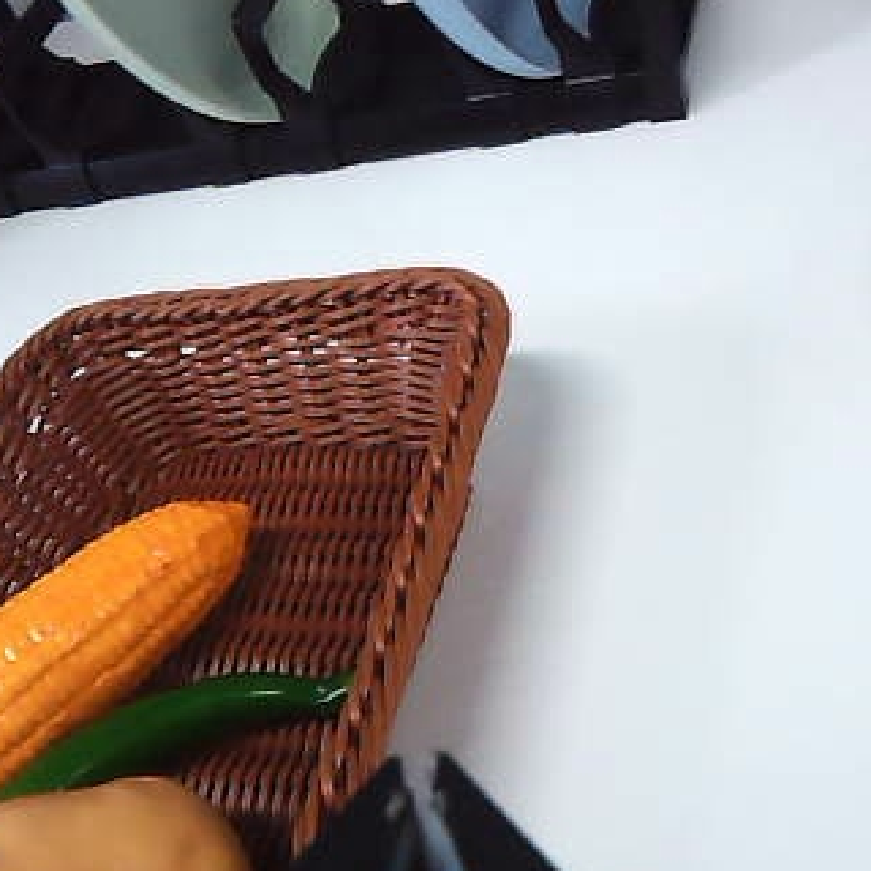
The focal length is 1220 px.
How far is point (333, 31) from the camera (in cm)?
64.6
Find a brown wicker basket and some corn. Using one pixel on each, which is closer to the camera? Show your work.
Brown wicker basket: pixel (327, 404), depth ≈ 44.4 cm
Corn: pixel (66, 649), depth ≈ 36.4 cm
Depths: 36.4 < 44.4
Closer: corn
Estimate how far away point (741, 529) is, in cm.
38.8
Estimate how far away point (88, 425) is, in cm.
46.6
